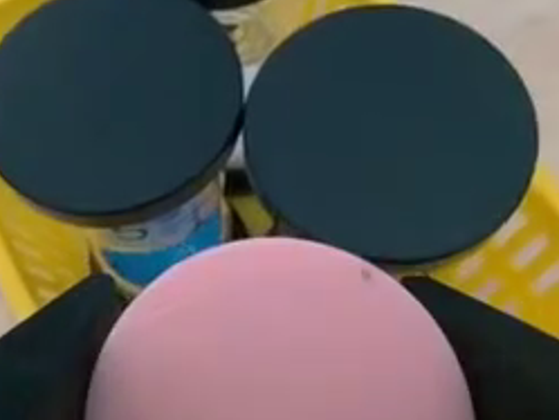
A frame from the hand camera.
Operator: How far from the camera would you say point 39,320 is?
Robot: 8.6 cm
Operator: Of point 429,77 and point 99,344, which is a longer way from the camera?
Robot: point 429,77
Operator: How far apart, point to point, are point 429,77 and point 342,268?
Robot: 4.7 cm
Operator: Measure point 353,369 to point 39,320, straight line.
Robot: 3.8 cm
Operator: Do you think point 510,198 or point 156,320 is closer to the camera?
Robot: point 156,320
